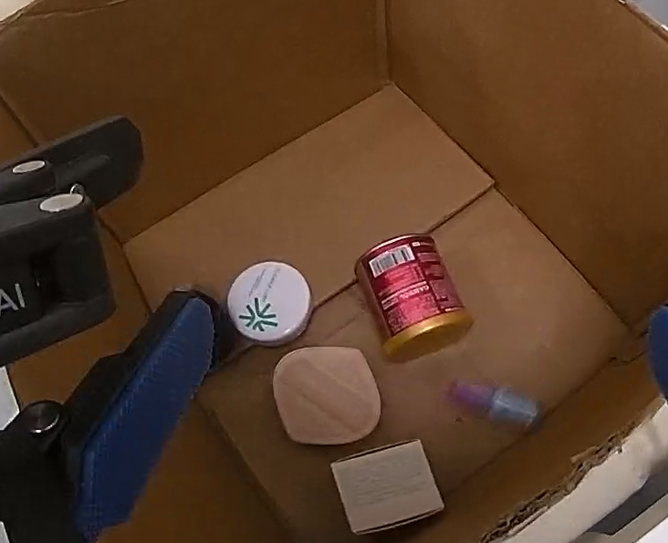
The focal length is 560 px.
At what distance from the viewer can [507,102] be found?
1.034 ft

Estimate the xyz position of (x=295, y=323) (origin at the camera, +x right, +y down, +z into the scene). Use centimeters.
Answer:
(-2.5, 3.3, 35.6)

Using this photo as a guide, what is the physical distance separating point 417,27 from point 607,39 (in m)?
0.167

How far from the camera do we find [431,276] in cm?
32.5

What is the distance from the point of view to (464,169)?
40.3 centimetres

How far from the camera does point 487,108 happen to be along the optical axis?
0.340 metres

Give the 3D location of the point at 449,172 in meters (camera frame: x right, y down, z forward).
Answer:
(0.085, -0.072, 0.404)

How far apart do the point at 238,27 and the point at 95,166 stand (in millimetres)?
240

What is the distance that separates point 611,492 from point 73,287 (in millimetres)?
357

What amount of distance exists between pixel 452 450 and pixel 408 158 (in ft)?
0.704

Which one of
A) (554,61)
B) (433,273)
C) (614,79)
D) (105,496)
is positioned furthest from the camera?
(433,273)

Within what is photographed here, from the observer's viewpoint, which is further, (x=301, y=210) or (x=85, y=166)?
(x=301, y=210)

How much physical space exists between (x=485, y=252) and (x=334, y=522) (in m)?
0.207

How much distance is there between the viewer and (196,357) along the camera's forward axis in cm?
11.3

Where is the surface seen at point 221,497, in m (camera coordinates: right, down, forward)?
(-0.061, 0.119, 0.272)

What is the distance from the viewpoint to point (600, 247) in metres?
0.321

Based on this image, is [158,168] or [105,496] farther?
[158,168]

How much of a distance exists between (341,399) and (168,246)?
17.6 cm

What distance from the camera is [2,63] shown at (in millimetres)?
245

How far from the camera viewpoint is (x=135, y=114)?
0.330 meters

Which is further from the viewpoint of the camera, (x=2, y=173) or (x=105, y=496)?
(x=2, y=173)

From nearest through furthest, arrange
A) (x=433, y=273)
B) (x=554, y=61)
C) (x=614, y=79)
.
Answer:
1. (x=614, y=79)
2. (x=554, y=61)
3. (x=433, y=273)

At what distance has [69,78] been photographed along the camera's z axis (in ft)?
0.919
